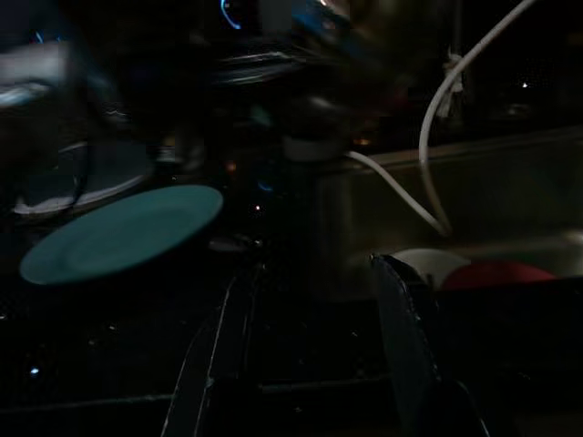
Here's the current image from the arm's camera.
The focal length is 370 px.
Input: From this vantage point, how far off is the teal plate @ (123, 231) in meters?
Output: 0.398 metres
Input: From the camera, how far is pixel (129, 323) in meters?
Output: 0.263 metres
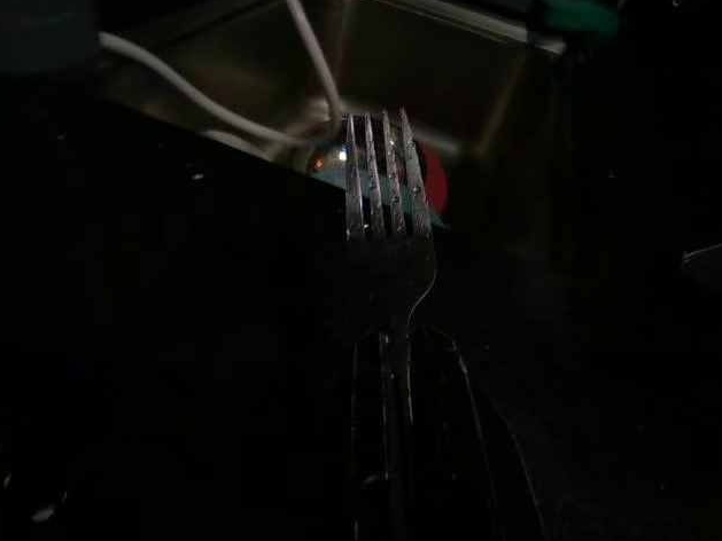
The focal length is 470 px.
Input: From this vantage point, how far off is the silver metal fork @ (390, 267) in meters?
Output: 0.128 metres
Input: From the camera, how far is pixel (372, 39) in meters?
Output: 0.622 metres
